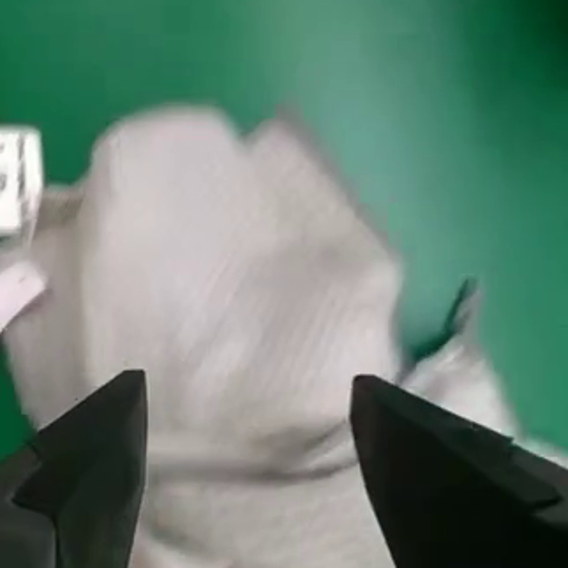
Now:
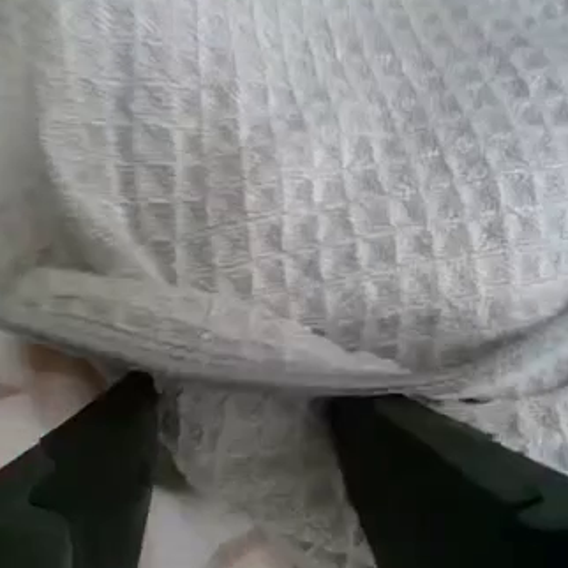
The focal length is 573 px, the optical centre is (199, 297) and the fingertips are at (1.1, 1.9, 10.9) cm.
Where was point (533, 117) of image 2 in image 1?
[338, 312]
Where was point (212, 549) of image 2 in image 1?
out of view
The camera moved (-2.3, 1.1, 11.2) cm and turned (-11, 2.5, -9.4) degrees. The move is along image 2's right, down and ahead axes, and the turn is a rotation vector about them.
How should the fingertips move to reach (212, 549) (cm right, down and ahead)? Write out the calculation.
Match in image 1: out of view, so can't triangulate
Estimated depth ≈ 12.4 cm
Right of the camera = (x − centre x) × depth ÷ focal length = (212 − 199) × 12.4 ÷ 573 = 0.3 cm
Down from the camera = (y − centre y) × depth ÷ focal length = (549 − 297) × 12.4 ÷ 573 = 5.5 cm
From the fingertips = (right, down, depth) − fingertips = (0.3, 5.5, 12.4) − (1.1, 1.9, 10.9) = (-0.8, 3.6, 1.5) cm
Would the fingertips close on that exact spot? no
